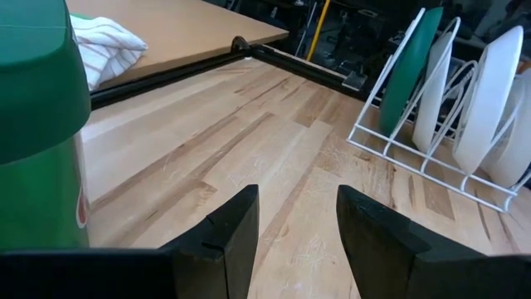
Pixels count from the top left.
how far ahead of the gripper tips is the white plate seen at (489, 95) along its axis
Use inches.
Roughly 10.7 in.
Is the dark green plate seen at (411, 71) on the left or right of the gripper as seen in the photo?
Right.
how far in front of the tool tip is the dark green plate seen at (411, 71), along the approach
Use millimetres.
Roughly 368 mm.
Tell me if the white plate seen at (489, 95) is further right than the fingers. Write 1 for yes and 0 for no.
1
